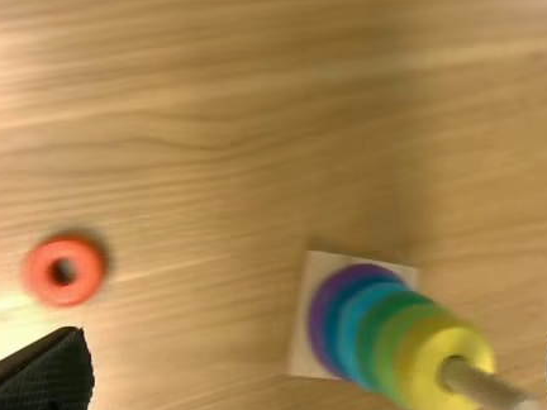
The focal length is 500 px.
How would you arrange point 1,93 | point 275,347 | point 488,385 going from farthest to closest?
point 275,347 → point 1,93 → point 488,385

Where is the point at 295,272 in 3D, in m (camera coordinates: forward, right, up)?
(0.353, 0.016, -0.048)

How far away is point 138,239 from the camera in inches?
12.97

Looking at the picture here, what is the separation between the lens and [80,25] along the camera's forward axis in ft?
1.05

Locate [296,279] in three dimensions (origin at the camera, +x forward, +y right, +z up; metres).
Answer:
(0.353, 0.017, -0.052)

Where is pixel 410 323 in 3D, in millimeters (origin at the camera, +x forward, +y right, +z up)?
(242, 68, -59)

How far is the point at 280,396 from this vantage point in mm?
351

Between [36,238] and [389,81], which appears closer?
[36,238]

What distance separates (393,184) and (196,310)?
16.8cm

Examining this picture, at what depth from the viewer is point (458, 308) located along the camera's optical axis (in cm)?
38.2

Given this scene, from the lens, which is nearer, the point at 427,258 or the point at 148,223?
the point at 148,223

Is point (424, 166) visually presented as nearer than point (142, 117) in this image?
No

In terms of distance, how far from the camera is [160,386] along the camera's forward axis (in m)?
0.33

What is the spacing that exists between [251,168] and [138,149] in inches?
2.94

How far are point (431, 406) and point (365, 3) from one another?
11.08 inches

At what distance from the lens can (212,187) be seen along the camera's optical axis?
1.113 ft

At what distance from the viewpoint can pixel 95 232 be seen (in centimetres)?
32.4

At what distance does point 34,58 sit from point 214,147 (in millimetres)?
122

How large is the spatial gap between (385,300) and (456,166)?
161mm

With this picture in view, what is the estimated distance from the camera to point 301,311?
1.155ft

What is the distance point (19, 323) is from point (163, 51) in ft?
0.63

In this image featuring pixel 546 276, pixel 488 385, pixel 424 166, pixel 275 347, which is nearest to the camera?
pixel 488 385

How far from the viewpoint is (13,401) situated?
6.9 cm
